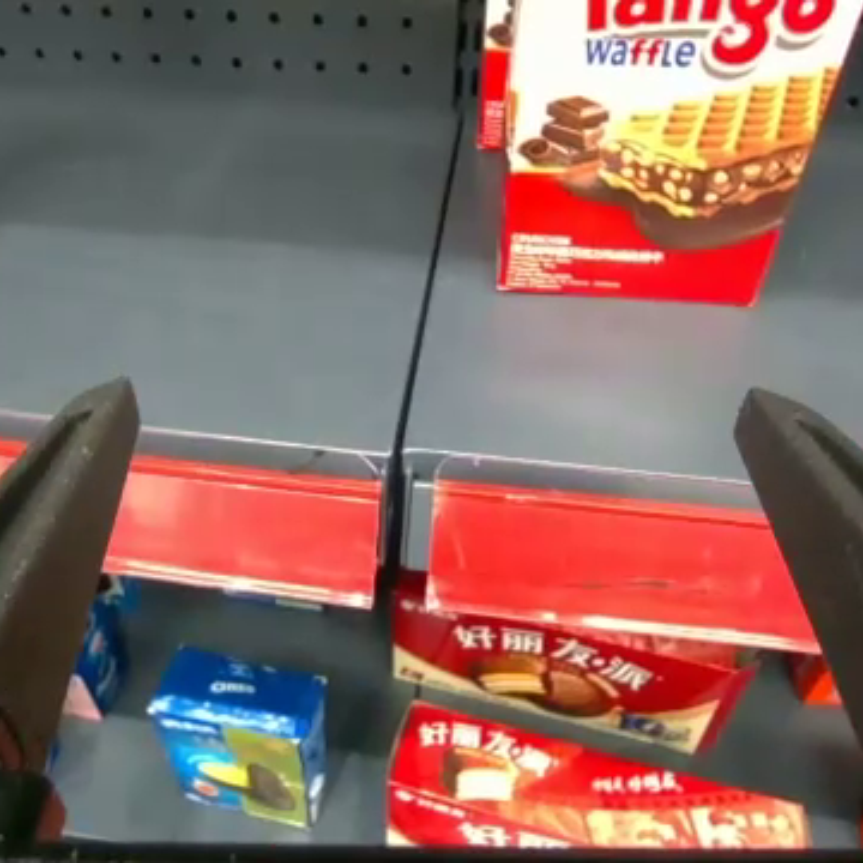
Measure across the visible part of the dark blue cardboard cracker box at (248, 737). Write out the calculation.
Real size ≈ 11.6 cm
Endpoints: (152, 715), (325, 755)
Apparent size = √((325 − 152)² + (755 − 715)²) = 178 px
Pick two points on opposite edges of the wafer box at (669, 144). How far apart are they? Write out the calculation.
Real size ≈ 10.4 cm
Endpoints: (510, 136), (812, 153)
Apparent size = √((812 − 510)² + (153 − 136)²) = 302 px
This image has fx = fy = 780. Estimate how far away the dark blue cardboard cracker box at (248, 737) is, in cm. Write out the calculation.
Depth = focal length × real size / apparent size = 780 × 11.6 / 178 = 50.8 cm
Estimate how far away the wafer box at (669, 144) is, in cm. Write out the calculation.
Depth = focal length × real size / apparent size = 780 × 10.4 / 302 = 26.9 cm
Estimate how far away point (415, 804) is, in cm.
48.5
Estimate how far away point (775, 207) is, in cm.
27.9
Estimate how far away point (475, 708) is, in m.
0.631
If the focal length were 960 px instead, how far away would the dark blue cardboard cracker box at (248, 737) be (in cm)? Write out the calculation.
Depth = focal length × real size / apparent size = 960 × 11.6 / 178 = 62.6 cm
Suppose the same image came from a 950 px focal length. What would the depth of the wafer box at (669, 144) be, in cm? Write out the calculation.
Depth = focal length × real size / apparent size = 950 × 10.4 / 302 = 32.7 cm
